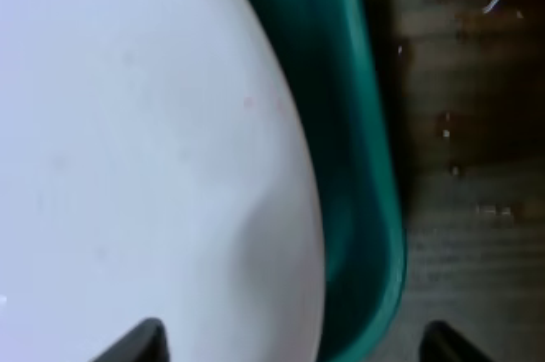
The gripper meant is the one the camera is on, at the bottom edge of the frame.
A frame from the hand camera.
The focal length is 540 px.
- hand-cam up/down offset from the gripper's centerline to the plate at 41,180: Up by 0.2 inches.
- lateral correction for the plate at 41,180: Left.
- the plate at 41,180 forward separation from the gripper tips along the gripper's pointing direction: 2.2 inches.
